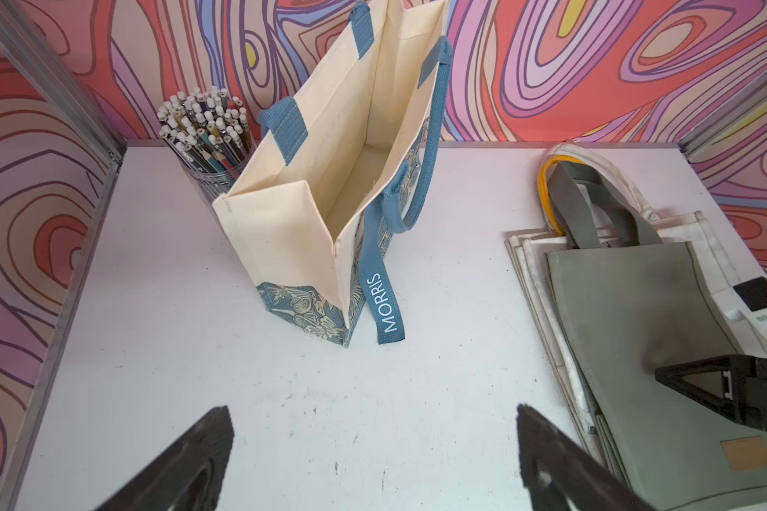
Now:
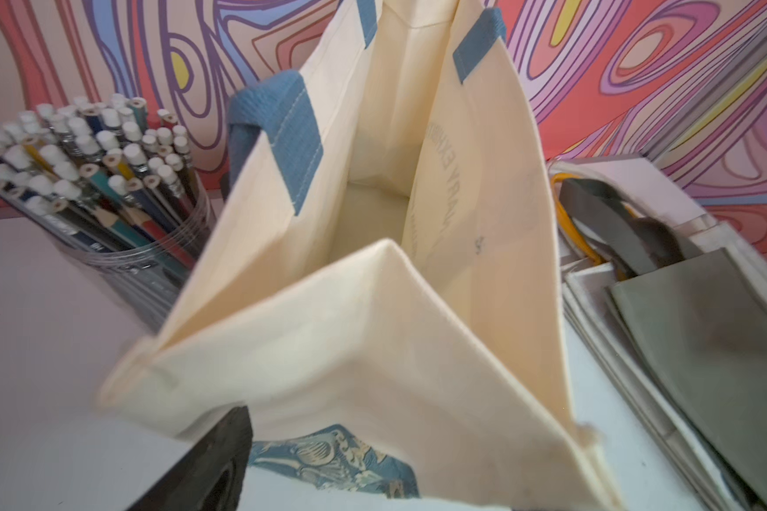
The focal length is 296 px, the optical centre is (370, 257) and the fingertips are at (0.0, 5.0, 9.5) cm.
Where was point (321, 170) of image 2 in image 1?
[308, 144]
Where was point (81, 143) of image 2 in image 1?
[197, 117]
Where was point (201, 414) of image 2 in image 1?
[235, 234]
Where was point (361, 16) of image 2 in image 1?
[357, 38]
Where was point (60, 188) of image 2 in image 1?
[188, 139]
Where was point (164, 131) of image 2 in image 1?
[234, 111]
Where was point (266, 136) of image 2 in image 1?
[271, 131]
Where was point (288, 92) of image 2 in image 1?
[285, 109]
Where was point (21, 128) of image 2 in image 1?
[171, 105]
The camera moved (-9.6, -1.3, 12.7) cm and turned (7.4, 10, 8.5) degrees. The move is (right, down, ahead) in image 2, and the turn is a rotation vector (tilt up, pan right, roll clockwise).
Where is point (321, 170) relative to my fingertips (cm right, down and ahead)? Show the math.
In image 1: (308, 144)
Lens distortion: small
Corrected for the turn = (308, 144) rotated by (-7.4, -10, -8.5) degrees = (241, 195)
Parallax in x = 241 − 321 = -80 px
Pixels from centre = 241 − 370 = -129 px
Depth = (focal length × move right − pixels from centre × move ahead) / parallax = (296 × (-9.6) − (-129) × 12.7) / (-80) = (-2841.6 − (-1638.3)) / (-80) = -1203.3 / (-80) = 15.0 cm
Right of the camera ≈ -2.5 cm
Down from the camera ≈ -4.1 cm
Offset = (right, down, depth) − fingertips = (-2.5, -4.1, 15.0) − (0.0, 5.0, 9.5) = (-2.5, -9.1, 5.5) cm
Between the fingers? no
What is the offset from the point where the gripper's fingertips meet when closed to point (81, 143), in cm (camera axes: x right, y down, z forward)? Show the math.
In image 1: (197, 117)
Lens distortion: small, but non-square pixels can throw off triangulation
Depth by eye ≈ 13.7 cm
Right of the camera ≈ -13.5 cm
Down from the camera ≈ -5.0 cm
Offset = (right, down, depth) − fingertips = (-13.5, -5.0, 13.7) − (0.0, 5.0, 9.5) = (-13.5, -10.0, 4.2) cm
Between the fingers? no
